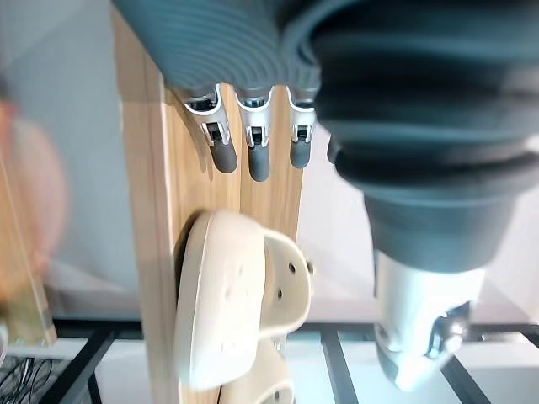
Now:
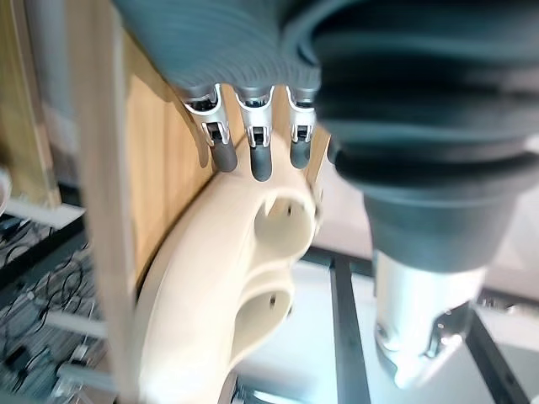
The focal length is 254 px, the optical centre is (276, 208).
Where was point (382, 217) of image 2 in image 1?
on the gripper
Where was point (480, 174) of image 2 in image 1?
on the gripper
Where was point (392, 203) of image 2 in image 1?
on the gripper
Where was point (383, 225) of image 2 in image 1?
on the gripper
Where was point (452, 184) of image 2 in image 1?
on the gripper
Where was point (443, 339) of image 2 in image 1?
on the gripper
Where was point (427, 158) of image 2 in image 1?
on the gripper
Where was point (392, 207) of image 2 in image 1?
on the gripper
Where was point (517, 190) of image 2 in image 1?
on the gripper
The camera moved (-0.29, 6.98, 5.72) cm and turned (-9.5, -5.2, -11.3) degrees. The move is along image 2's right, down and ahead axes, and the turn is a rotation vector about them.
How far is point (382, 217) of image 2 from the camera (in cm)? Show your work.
Match in image 1: it moves with the camera, so can't triangulate
Estimated depth ≈ 5.4 cm
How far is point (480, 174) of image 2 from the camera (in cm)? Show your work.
Match in image 1: it moves with the camera, so can't triangulate
Estimated depth ≈ 4.4 cm
